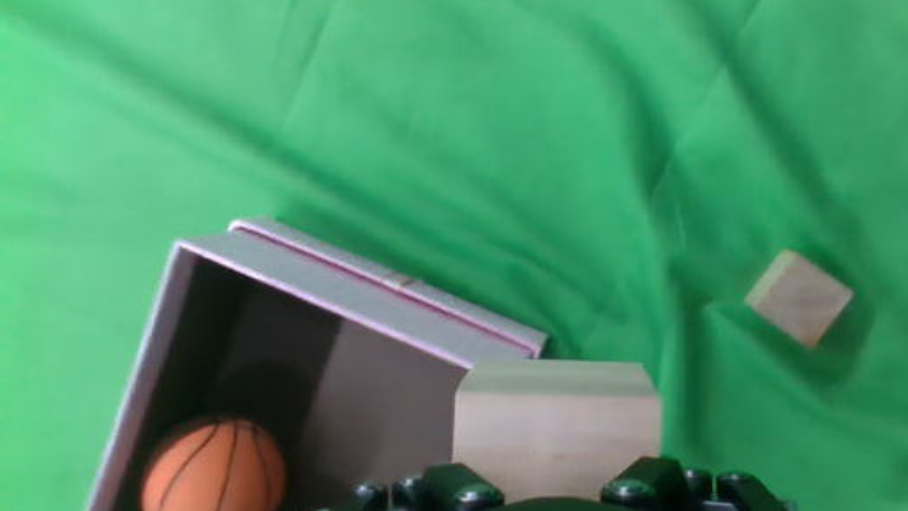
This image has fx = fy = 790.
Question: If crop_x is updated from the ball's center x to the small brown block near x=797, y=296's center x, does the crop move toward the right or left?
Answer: Right.

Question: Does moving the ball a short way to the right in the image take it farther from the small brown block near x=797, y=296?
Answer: No.

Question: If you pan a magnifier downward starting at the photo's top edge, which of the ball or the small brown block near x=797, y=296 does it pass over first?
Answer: The small brown block.

